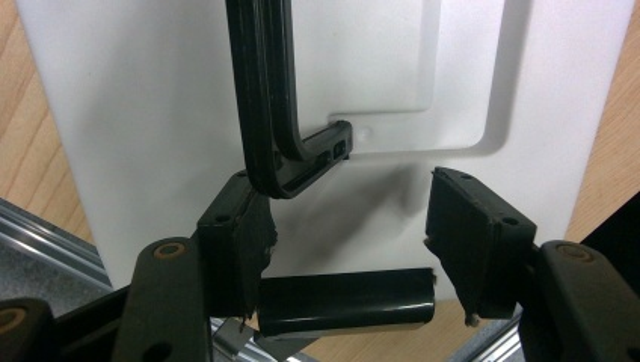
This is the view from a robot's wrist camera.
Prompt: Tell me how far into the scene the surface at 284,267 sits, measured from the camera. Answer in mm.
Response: 126

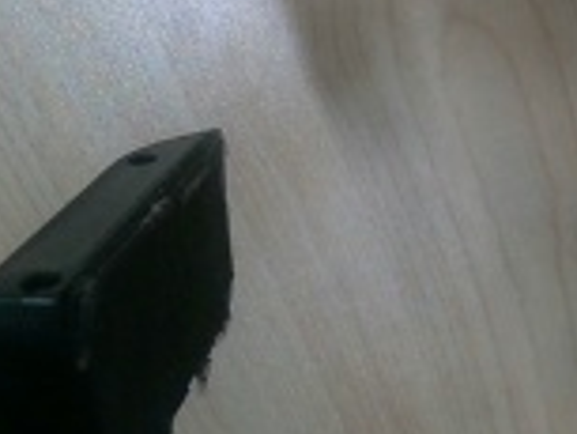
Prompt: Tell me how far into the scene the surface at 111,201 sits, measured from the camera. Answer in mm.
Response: 85

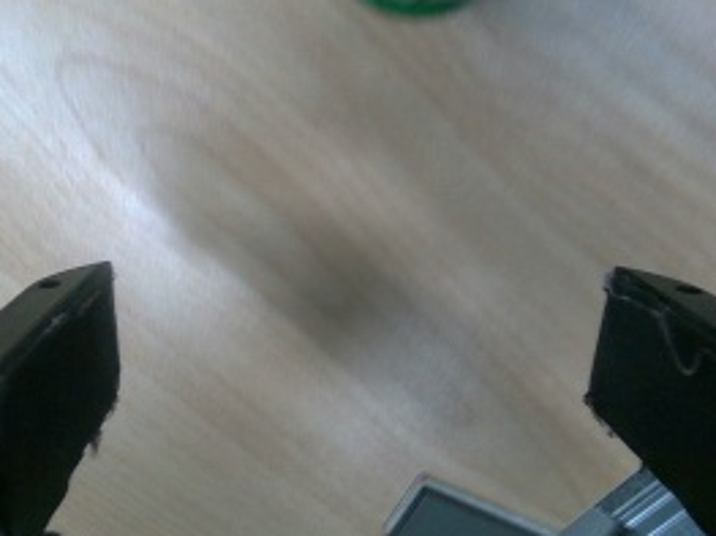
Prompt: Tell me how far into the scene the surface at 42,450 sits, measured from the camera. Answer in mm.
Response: 68

